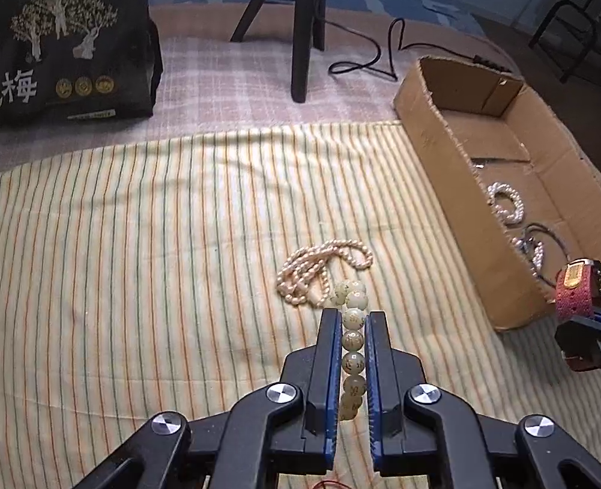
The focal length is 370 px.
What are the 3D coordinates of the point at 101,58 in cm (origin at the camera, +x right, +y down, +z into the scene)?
(-16.2, -14.1, 23.4)

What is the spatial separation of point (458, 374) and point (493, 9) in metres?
2.15

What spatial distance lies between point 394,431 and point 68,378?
7.96 inches

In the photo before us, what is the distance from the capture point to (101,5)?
20.3 centimetres

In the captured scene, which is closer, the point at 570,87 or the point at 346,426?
the point at 346,426

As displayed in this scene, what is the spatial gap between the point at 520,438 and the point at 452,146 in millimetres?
240

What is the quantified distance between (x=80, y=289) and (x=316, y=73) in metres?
0.32

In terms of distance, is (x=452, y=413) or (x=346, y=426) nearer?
(x=452, y=413)

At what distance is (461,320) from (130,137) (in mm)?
302

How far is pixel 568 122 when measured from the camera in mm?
1164

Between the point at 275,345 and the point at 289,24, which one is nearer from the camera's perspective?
the point at 275,345

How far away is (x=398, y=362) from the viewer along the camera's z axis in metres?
0.09

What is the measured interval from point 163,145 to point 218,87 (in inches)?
3.75

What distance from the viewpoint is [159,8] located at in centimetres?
39.6

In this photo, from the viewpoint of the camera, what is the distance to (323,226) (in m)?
0.27

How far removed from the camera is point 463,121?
14.47 inches

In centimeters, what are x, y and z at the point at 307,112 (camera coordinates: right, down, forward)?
(0.4, -12.5, 33.6)

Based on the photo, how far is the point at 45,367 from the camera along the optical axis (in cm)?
18.2

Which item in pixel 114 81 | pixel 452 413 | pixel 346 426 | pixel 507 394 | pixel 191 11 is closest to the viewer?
pixel 452 413

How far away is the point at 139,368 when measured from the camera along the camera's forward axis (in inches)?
7.79

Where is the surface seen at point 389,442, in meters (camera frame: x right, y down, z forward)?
(0.017, 0.042, 0.068)

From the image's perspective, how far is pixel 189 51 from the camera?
35.6 cm

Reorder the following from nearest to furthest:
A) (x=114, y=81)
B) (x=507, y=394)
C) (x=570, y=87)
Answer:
(x=507, y=394) < (x=114, y=81) < (x=570, y=87)
